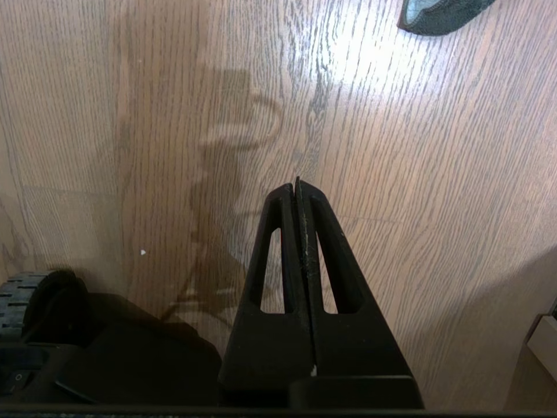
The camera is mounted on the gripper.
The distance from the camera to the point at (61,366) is 34.3 centimetres.
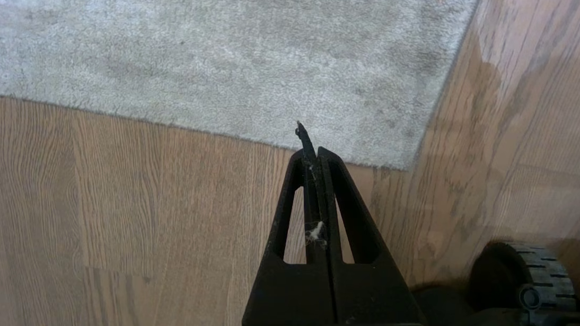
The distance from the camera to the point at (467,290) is 58.4 centimetres.
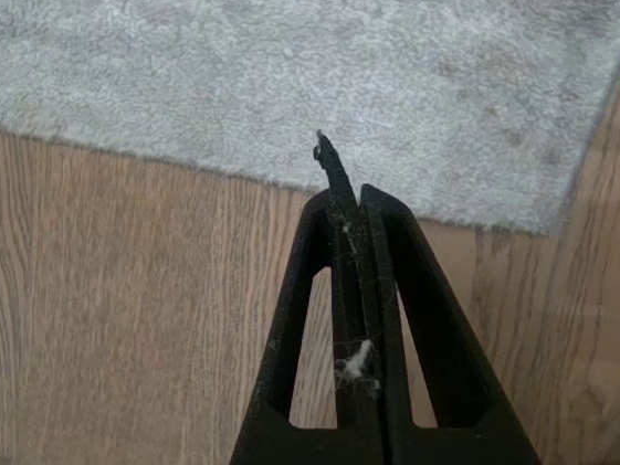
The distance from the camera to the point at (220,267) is 51.8 centimetres.
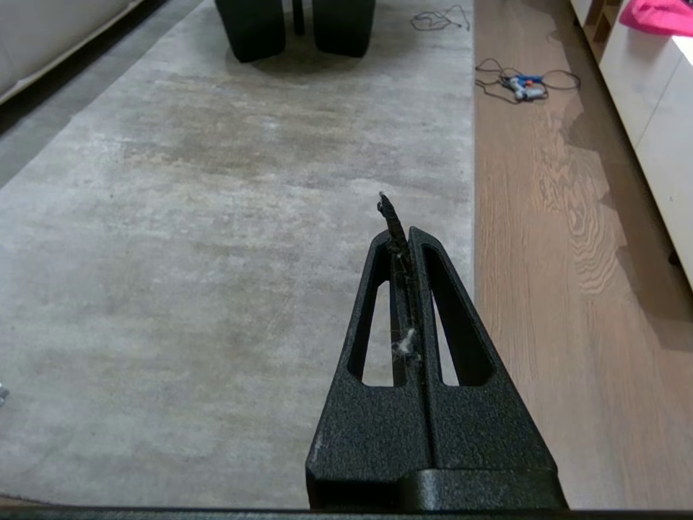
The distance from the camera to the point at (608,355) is 102.4 centimetres.
